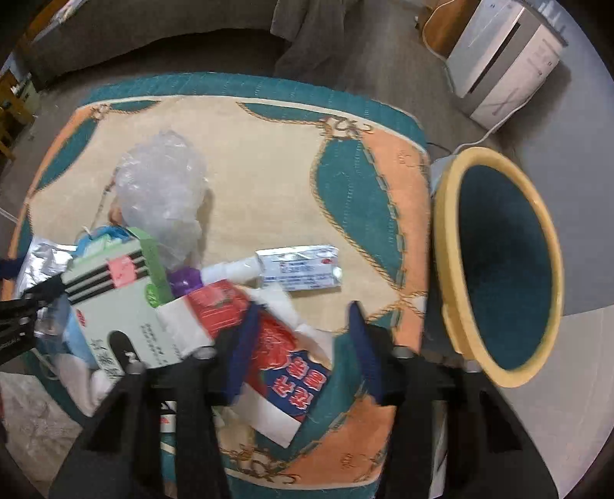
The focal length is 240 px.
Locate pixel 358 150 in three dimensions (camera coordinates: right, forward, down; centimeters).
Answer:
(4.7, 20.0, -9.0)

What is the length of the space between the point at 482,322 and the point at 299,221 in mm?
342

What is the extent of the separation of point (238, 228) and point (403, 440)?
0.545 feet

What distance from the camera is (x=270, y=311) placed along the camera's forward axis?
11.5 cm

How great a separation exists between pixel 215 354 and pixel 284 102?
22.7cm

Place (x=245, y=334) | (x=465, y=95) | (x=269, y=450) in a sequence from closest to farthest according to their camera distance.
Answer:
1. (x=245, y=334)
2. (x=269, y=450)
3. (x=465, y=95)

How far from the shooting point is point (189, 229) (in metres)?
0.150

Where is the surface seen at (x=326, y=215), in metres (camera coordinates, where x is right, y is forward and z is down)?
(0.015, 0.180, -0.026)

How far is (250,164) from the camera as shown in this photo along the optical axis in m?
0.188

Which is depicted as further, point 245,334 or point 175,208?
point 175,208

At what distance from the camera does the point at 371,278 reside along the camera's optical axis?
16.6 centimetres

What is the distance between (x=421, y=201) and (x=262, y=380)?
0.188m

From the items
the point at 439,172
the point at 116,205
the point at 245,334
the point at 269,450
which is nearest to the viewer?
the point at 245,334

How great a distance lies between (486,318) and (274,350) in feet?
1.168

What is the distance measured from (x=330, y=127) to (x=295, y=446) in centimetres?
26.6

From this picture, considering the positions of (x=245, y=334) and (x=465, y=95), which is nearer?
(x=245, y=334)

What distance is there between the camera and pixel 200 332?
0.359 feet

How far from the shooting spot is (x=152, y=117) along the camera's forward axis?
0.634 ft

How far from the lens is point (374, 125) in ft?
0.682

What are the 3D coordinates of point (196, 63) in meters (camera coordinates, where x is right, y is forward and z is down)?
(-0.368, 0.549, -0.627)

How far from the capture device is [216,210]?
0.579 feet

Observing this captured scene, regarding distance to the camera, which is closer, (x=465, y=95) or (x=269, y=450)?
(x=269, y=450)

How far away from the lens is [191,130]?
193mm
